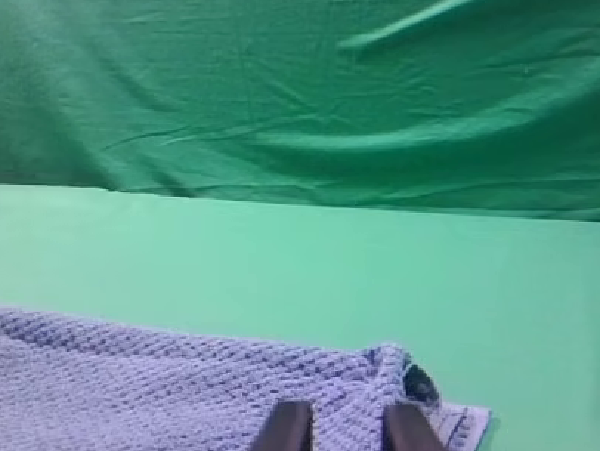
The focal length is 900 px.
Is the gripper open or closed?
It's open.
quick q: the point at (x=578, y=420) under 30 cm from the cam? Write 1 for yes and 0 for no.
0
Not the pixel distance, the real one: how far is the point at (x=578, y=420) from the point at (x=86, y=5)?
My estimate is 70.7 cm.
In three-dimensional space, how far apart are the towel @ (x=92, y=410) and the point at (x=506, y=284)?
Looks like 30.9 cm.
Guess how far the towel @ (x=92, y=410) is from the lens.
Looks like 49.6 cm.
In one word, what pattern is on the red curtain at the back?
Green
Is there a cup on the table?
No, there isn't.
